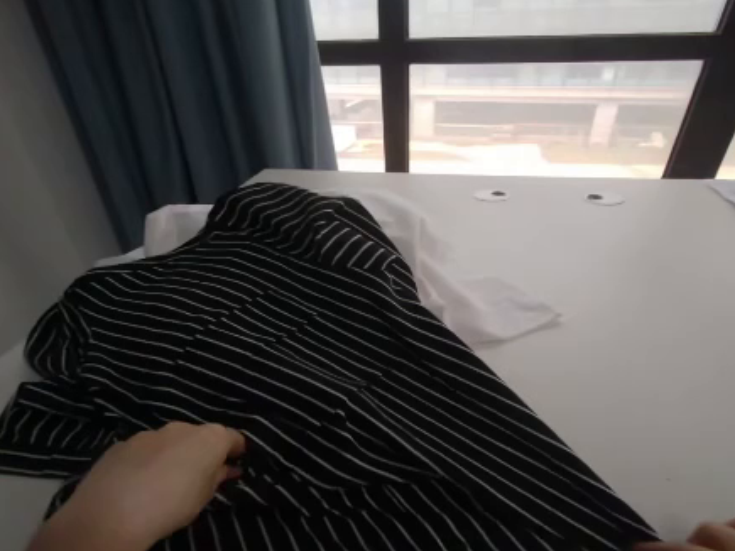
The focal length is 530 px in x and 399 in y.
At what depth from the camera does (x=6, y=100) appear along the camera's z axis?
4.323 feet

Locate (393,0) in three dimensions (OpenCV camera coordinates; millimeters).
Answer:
(64, -886, 1291)

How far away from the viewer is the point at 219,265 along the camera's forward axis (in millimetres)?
530

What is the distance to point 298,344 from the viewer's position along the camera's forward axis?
17.16 inches

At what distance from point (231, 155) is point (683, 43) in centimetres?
118.0

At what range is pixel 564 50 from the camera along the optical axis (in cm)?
140.7

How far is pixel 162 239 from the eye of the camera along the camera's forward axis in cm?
61.6

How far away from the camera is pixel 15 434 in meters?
0.45

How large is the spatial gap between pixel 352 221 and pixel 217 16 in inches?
43.33

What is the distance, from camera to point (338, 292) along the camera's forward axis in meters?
0.48

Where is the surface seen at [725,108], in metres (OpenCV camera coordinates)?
(0.892, -0.552, 1.303)

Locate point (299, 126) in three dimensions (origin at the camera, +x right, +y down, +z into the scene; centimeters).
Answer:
(-17.0, -50.0, 133.9)

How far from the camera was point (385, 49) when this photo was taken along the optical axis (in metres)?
1.38

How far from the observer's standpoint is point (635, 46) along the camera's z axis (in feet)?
4.27
